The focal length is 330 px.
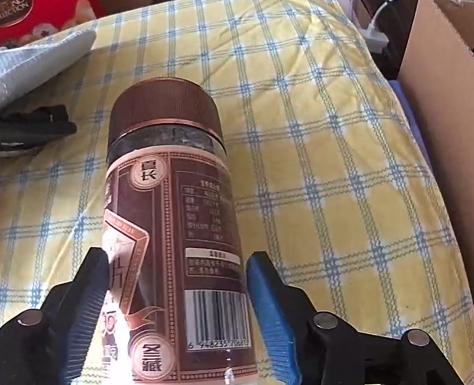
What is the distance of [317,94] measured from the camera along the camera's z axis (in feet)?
0.730

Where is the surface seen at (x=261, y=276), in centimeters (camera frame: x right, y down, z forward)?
(0.9, 2.8, 10.5)

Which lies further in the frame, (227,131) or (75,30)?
(75,30)

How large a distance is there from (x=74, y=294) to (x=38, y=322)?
0.018 m

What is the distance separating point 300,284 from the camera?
0.165m

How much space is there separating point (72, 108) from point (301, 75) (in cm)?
18.6

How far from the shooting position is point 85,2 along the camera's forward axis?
468 mm

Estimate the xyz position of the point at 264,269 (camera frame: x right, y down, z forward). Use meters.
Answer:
(0.010, 0.026, 0.109)

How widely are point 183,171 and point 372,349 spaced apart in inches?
3.77

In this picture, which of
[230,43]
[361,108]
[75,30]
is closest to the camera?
[361,108]

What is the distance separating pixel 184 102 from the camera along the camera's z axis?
0.500 ft

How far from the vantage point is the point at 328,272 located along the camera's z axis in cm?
16.7

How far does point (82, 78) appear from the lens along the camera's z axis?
0.255 metres

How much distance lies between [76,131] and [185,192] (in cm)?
14.9

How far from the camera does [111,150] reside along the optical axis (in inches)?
5.77

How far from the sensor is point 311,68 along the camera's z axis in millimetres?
235

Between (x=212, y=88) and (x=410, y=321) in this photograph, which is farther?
(x=212, y=88)

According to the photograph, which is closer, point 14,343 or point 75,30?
point 14,343

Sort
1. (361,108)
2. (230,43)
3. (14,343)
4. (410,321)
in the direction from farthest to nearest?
1. (230,43)
2. (361,108)
3. (410,321)
4. (14,343)

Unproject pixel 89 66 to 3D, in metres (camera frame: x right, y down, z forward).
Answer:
(-0.132, -0.116, 0.263)

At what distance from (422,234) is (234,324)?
0.126 metres

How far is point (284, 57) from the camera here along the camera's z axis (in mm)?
246

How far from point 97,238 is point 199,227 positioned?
9.4cm
